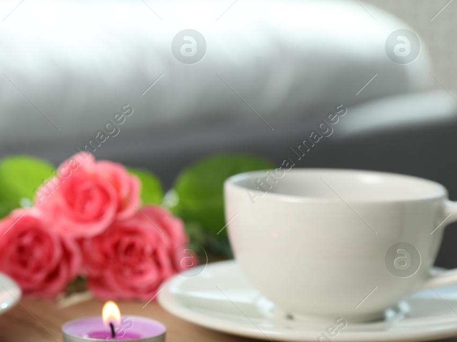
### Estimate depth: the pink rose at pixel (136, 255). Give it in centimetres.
around 61.2 cm

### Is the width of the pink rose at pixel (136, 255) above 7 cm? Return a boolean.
false

